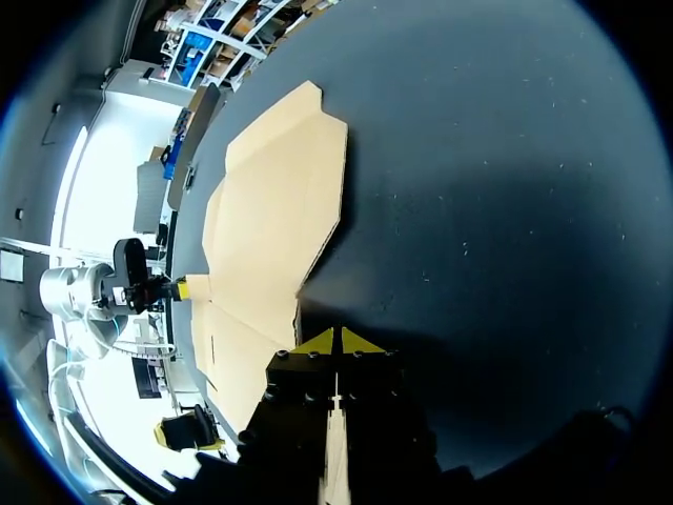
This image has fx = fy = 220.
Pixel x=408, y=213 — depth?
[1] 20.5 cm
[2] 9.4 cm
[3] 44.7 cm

[2]

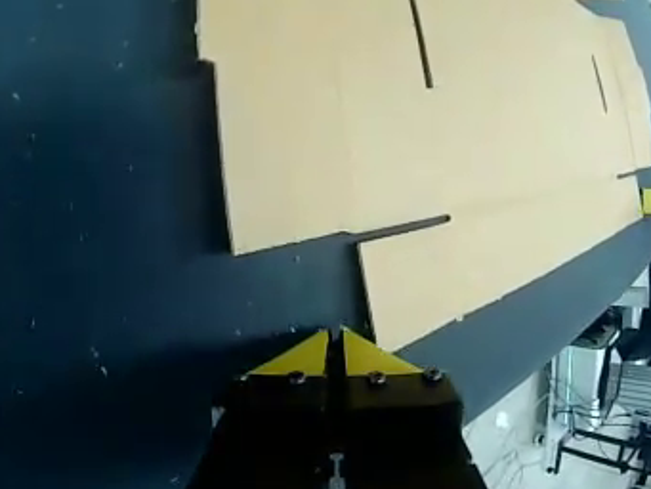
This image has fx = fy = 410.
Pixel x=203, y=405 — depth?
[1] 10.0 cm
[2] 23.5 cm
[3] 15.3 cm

[1]

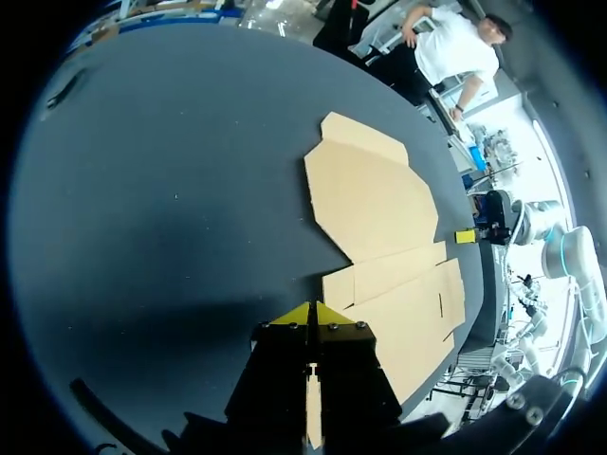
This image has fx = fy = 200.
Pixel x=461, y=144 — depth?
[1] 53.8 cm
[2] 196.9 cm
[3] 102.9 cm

[3]

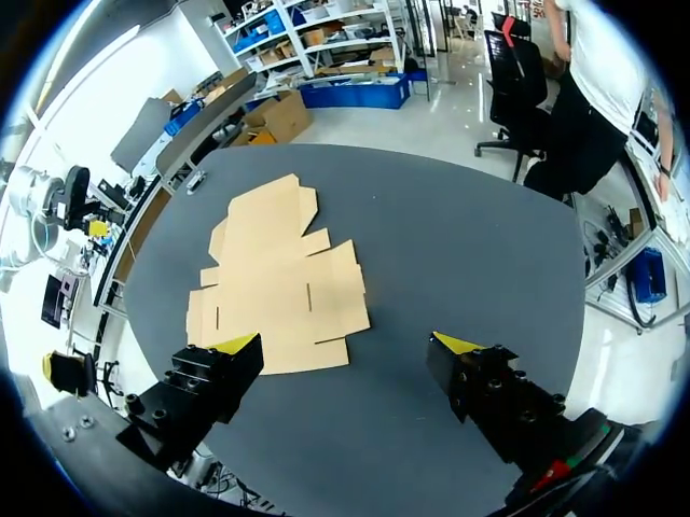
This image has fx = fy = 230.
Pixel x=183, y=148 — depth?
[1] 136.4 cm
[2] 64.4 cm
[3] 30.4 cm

[1]

